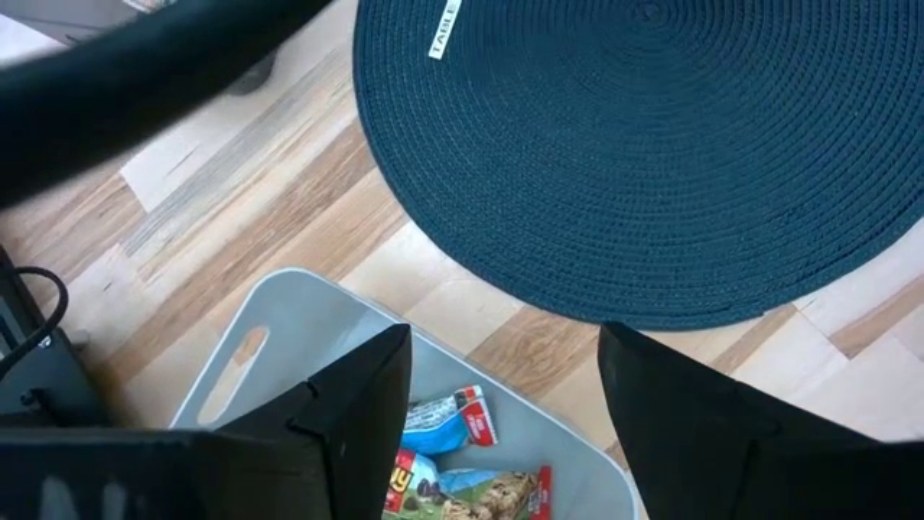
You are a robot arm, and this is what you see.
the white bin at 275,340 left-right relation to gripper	left
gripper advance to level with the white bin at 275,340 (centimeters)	13
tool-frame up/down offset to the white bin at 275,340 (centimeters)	7 down
